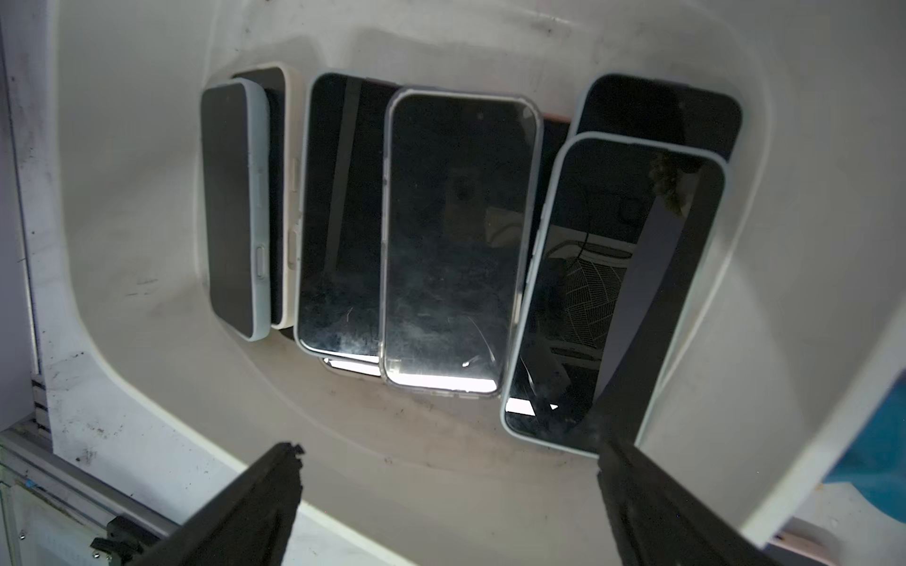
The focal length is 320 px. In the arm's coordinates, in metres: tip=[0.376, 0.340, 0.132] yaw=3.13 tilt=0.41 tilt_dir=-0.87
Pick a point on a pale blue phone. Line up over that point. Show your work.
Pale blue phone: at (613, 295)
Where the gripper would land: (493, 351)
Offset right in the picture ≈ 0.060 m
Offset up in the picture ≈ 0.032 m
Picture right, in the arm's axes = (cos(yaw), sin(yaw)) = (cos(3.13), sin(3.13)) = (-1.000, 0.012)
Picture up, in the arm's axes = (-sin(yaw), cos(yaw)) = (-0.012, -1.000)
Move = offset right * picture right + offset up * picture up = 0.060 * (-1.000, 0.012) + 0.032 * (-0.012, -1.000) = (-0.060, -0.031) m
Goal = tip + move = (0.376, 0.340) + (-0.060, -0.031) = (0.316, 0.309) m
Distance to move = sqrt((-0.060)^2 + (-0.031)^2) = 0.068 m
Lined up to begin with (within 0.02 m)? 0.068 >= 0.02, so no
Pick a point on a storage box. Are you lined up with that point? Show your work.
Storage box: at (147, 196)
Where the gripper would land: (493, 351)
Offset right in the picture ≈ -0.227 m
Offset up in the picture ≈ 0.081 m
Picture right, in the arm's axes = (cos(yaw), sin(yaw)) = (cos(3.13), sin(3.13)) = (-1.000, 0.012)
Picture up, in the arm's axes = (-sin(yaw), cos(yaw)) = (-0.012, -1.000)
Move = offset right * picture right + offset up * picture up = -0.227 * (-1.000, 0.012) + 0.081 * (-0.012, -1.000) = (0.226, -0.084) m
Goal = tip + move = (0.376, 0.340) + (0.226, -0.084) = (0.602, 0.256) m
Distance to move = sqrt(0.226^2 + (-0.084)^2) = 0.241 m
Lined up (within 0.02 m)? 0.241 >= 0.02, so no
